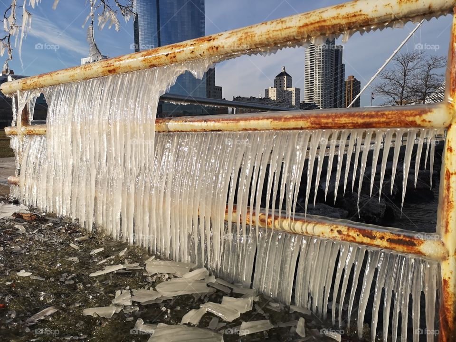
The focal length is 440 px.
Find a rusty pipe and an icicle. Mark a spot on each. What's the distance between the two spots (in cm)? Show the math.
Rusty pipe: pixel (300, 119), depth ≈ 126.9 cm
Icicle: pixel (363, 165), depth ≈ 119.1 cm
Gap across the image ≈ 20.4 cm
Depth gap = 126.9 − 119.1 = 7.8 cm
Straight-line distance = √(gap across the image² + depth gap²) = √(20.4² + 7.8²) = 21.8 cm
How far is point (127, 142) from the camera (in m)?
1.672
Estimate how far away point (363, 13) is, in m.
1.142
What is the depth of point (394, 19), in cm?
112.9
